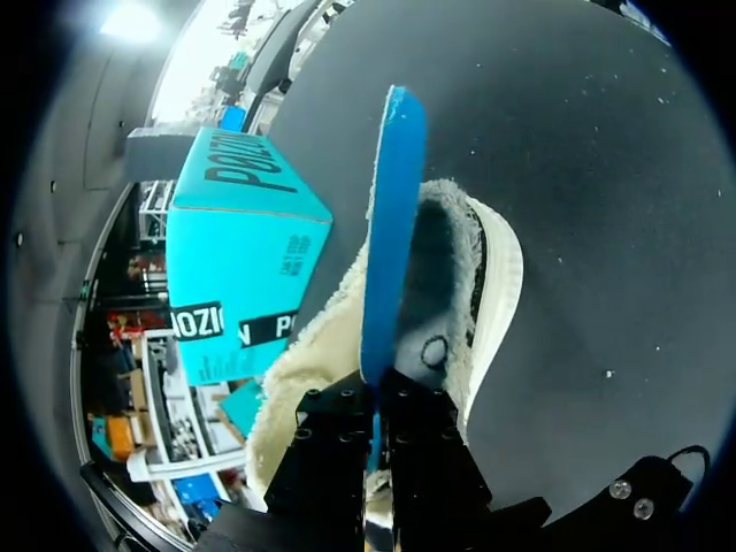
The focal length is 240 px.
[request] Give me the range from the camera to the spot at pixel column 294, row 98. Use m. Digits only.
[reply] 0.339
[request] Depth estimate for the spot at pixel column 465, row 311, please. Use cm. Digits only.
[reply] 11.6
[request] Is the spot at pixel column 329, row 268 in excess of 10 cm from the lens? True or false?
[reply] True
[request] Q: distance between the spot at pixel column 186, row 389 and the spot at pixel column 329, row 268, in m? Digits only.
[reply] 2.110
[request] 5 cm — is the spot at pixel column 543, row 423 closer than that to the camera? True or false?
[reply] False
